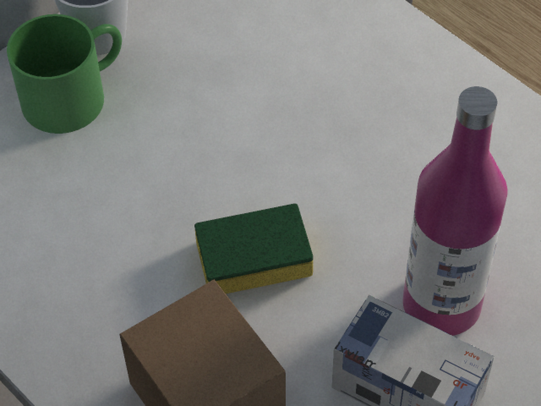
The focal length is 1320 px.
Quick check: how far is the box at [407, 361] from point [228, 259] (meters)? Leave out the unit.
0.21
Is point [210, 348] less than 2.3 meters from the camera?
yes
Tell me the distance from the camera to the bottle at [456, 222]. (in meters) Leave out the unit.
1.10
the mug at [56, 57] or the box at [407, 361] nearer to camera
box
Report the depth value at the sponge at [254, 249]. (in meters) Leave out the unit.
1.27
